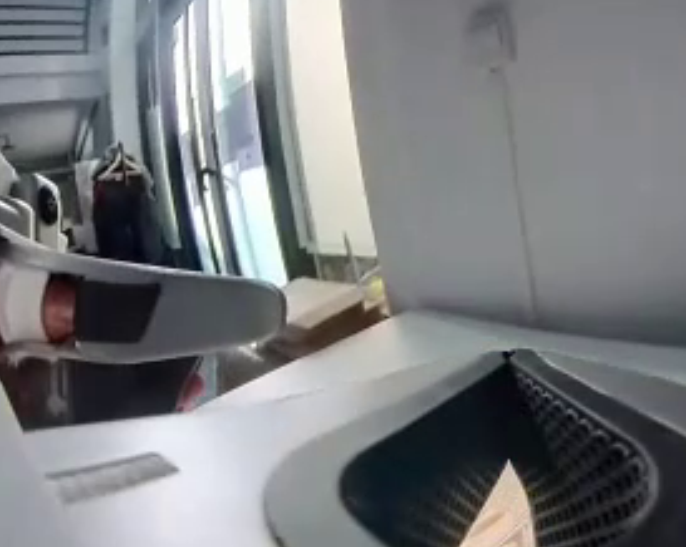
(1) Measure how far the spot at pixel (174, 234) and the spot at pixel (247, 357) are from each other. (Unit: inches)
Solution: approx. 102.5 in
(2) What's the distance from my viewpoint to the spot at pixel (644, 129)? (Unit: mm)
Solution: approx. 381 mm
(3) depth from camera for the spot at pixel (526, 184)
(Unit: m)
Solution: approx. 0.570 m
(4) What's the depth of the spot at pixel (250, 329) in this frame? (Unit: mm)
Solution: approx. 164 mm
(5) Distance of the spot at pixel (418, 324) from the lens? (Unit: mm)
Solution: approx. 784 mm
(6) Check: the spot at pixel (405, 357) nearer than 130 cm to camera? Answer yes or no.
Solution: yes
